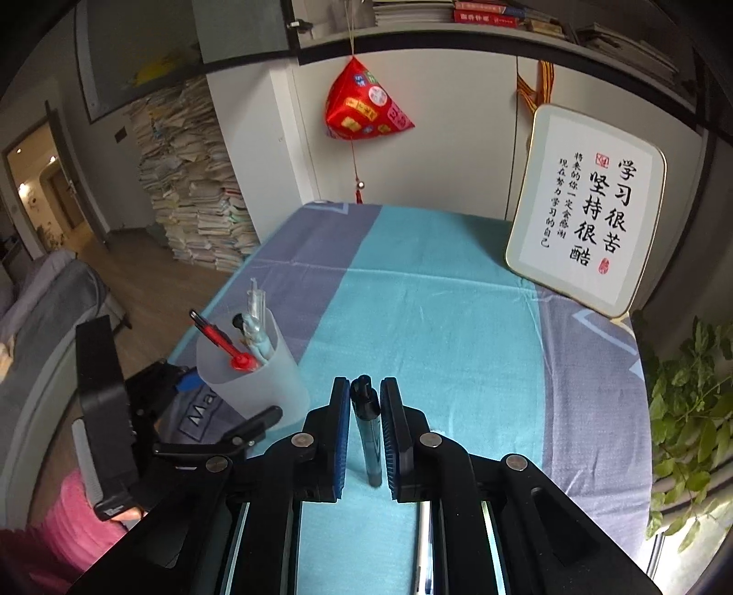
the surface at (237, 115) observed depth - 56.5 cm
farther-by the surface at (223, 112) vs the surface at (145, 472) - 45.0 cm
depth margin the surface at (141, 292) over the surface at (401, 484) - 126.8 cm
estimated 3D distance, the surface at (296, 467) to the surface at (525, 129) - 66.4 cm
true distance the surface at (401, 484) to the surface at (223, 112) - 88.3 cm
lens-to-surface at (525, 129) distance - 42.9 cm
